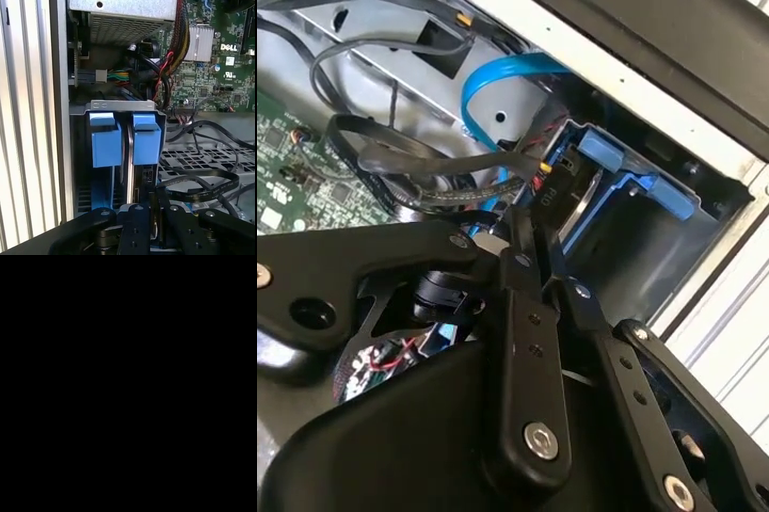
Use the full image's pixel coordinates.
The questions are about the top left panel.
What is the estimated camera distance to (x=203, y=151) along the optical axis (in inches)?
12.59

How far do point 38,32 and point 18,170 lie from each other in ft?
0.610

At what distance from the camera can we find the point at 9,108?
27.6cm

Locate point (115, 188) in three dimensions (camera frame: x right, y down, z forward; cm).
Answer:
(-1.1, 5.9, 20.2)

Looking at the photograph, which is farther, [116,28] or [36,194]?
[36,194]

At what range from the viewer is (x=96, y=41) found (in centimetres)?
22.9

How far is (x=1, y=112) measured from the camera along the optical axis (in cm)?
27.4

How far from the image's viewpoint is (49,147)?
0.299 meters

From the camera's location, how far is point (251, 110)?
1.069 feet

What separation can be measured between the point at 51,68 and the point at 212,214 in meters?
0.258

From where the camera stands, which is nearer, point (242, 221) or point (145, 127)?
point (242, 221)

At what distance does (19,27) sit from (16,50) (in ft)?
0.089

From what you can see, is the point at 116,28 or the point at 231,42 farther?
the point at 231,42

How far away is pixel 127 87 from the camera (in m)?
0.235

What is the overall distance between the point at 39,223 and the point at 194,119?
0.285m

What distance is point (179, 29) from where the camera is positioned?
8.03 inches

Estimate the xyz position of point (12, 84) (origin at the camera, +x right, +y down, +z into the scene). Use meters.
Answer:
(-0.146, -0.054, 0.270)
